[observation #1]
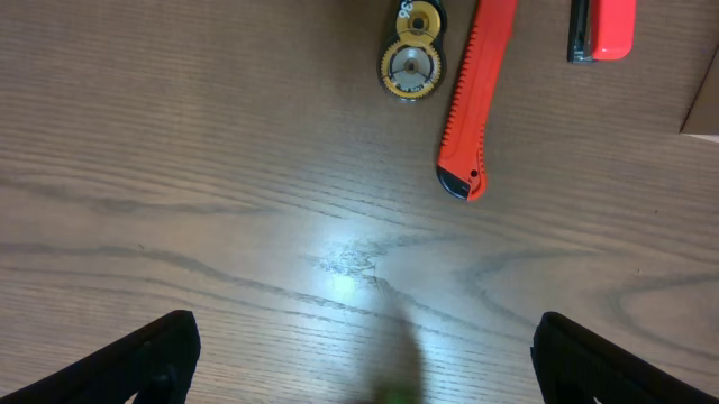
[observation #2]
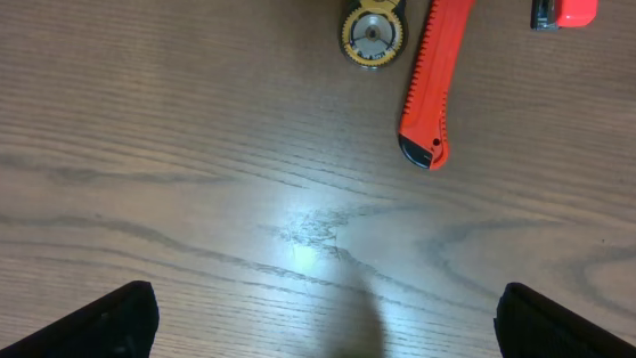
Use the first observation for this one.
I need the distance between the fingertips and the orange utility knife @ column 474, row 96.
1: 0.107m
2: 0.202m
2
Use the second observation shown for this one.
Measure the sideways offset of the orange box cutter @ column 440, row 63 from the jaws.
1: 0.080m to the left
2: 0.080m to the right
2
